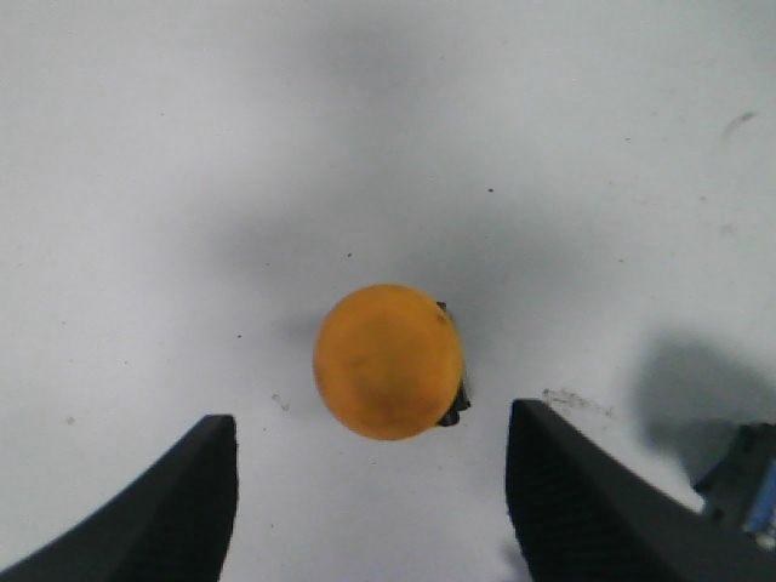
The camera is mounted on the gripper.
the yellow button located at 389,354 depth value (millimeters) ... 145
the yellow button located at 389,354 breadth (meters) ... 0.039
